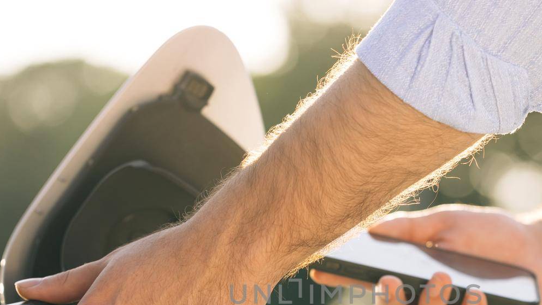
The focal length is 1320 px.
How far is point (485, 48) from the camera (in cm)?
67.1
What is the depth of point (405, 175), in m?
0.69
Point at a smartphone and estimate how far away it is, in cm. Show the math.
Pixel: (430, 262)
Opposite edges: (331, 251), (538, 291)
Span in pixels = √((538 − 331)² + (291 − 251)²) = 211 px
Physical span ≈ 13.5 cm
Depth = focal length × physical span / span in pixels = 1320 × 13.5 / 211 = 84.5 cm
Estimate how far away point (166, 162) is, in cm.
77.4
